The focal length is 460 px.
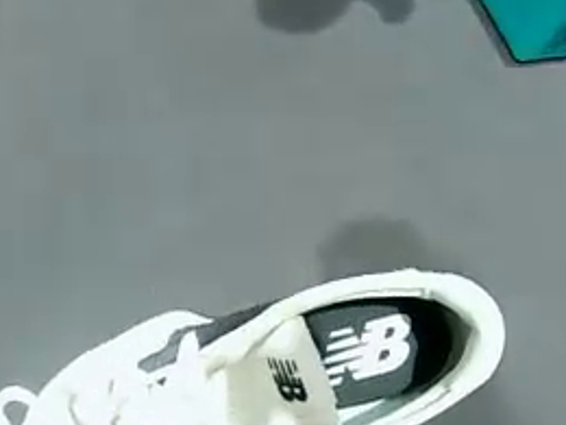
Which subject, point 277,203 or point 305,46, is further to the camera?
point 305,46

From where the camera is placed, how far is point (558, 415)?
257 millimetres

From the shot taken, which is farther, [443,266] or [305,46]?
[305,46]

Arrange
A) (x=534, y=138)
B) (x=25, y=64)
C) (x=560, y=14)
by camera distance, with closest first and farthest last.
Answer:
(x=560, y=14), (x=534, y=138), (x=25, y=64)

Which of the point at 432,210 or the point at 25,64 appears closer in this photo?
the point at 432,210

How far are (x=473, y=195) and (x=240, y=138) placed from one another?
0.548 ft

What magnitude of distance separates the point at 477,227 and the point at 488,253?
0.02 metres

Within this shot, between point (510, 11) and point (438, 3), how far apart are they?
0.06 m

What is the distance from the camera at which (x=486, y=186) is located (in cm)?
30.6

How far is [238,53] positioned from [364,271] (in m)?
0.19

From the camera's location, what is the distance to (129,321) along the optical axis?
0.29 meters

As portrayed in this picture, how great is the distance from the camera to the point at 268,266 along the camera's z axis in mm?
298

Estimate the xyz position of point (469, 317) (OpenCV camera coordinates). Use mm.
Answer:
(76, 41, 174)

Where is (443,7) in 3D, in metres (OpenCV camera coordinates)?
(0.127, -0.181, 0.352)

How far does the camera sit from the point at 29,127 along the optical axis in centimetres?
34.2

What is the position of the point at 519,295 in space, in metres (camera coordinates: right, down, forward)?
(0.161, 0.052, 0.283)

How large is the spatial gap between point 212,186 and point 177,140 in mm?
46

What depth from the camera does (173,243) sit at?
306 mm

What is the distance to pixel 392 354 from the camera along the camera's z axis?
234 mm

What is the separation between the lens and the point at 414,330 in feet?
0.77

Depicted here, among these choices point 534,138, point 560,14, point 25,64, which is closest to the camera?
point 560,14

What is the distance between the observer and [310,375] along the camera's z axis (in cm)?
18.8

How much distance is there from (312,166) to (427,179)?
80 millimetres
